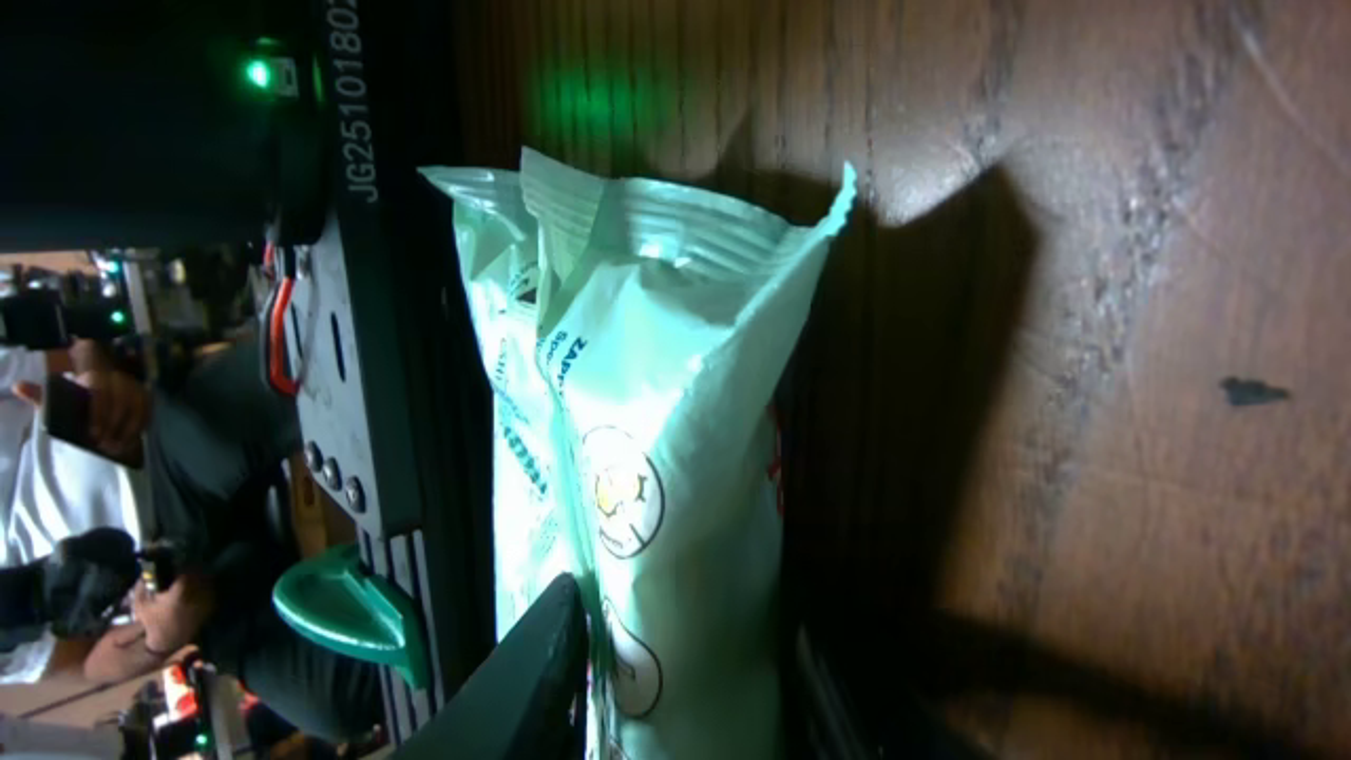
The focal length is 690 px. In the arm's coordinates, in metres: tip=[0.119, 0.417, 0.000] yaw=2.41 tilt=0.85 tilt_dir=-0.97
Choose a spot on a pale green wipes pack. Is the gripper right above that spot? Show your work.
Pale green wipes pack: at (640, 281)
Spot straight below the gripper: (667, 628)
Error right in the picture: about 0.003 m
Error up in the picture: about 0.049 m
Picture right, in the arm's axes = (cos(yaw), sin(yaw)) = (cos(2.41), sin(2.41)) = (-0.744, 0.668)
Picture up, in the arm's axes = (-sin(yaw), cos(yaw)) = (-0.668, -0.744)
Move = error right * picture right + error up * picture up = 0.003 * (-0.744, 0.668) + 0.049 * (-0.668, -0.744) = (-0.035, -0.034) m
New position = tip + move = (0.119, 0.417) + (-0.035, -0.034) = (0.084, 0.383) m
Length of the move = sqrt((-0.035)^2 + (-0.034)^2) = 0.049 m
Lined up (within 0.02 m)? 0.049 >= 0.02, so no
